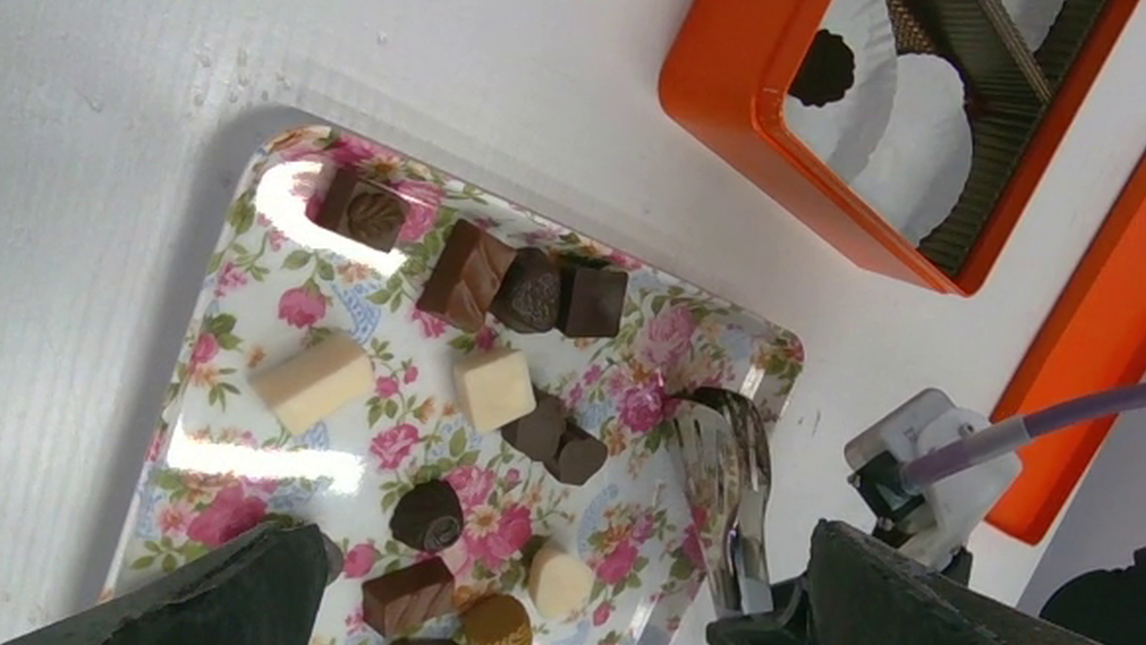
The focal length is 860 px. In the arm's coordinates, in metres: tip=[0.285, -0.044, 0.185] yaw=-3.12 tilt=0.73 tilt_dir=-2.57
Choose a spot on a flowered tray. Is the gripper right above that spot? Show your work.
Flowered tray: at (300, 285)
Going straight down, the gripper lands at: (241, 269)
Error right in the image ≈ 0.018 m
Error up in the image ≈ -0.009 m
Image right, in the arm's axes = (cos(yaw), sin(yaw)) = (cos(-3.12), sin(-3.12)) = (-1.000, -0.022)
Image up, in the arm's axes = (-sin(yaw), cos(yaw)) = (0.022, -1.000)
Move = error right · image right + error up · image up = 0.018 · (-1.000, -0.022) + (-0.009) · (0.022, -1.000) = (-0.018, 0.009) m
Target = tip + move = (0.285, -0.044) + (-0.018, 0.009) = (0.267, -0.035) m
Distance to move = √((-0.018)² + 0.009²) = 0.02012 m
Lined up (within 0.02 m)? 0.02012 ≥ 0.02, so no
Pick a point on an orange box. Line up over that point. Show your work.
Orange box: at (713, 83)
Going straight down, the gripper lands at: (241, 269)
Error right in the image ≈ 0.171 m
Error up in the image ≈ 0.042 m
Image right, in the arm's axes = (cos(yaw), sin(yaw)) = (cos(-3.12), sin(-3.12)) = (-1.000, -0.022)
Image up, in the arm's axes = (-sin(yaw), cos(yaw)) = (0.022, -1.000)
Move = error right · image right + error up · image up = 0.171 · (-1.000, -0.022) + 0.042 · (0.022, -1.000) = (-0.170, -0.046) m
Target = tip + move = (0.285, -0.044) + (-0.170, -0.046) = (0.115, -0.090) m
Distance to move = √((-0.170)² + (-0.046)²) = 0.176 m
Lined up before moving (within 0.02 m)? 0.176 ≥ 0.02, so no
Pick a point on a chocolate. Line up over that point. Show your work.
Chocolate: at (476, 257)
Going straight down, the gripper lands at: (241, 269)
Error right in the image ≈ 0.076 m
Error up in the image ≈ -0.009 m
Image right, in the arm's axes = (cos(yaw), sin(yaw)) = (cos(-3.12), sin(-3.12)) = (-1.000, -0.022)
Image up, in the arm's axes = (-sin(yaw), cos(yaw)) = (0.022, -1.000)
Move = error right · image right + error up · image up = 0.076 · (-1.000, -0.022) + (-0.009) · (0.022, -1.000) = (-0.076, 0.007) m
Target = tip + move = (0.285, -0.044) + (-0.076, 0.007) = (0.209, -0.037) m
Distance to move = √((-0.076)² + 0.007²) = 0.076 m
Lined up before moving (within 0.02 m)? 0.076 ≥ 0.02, so no
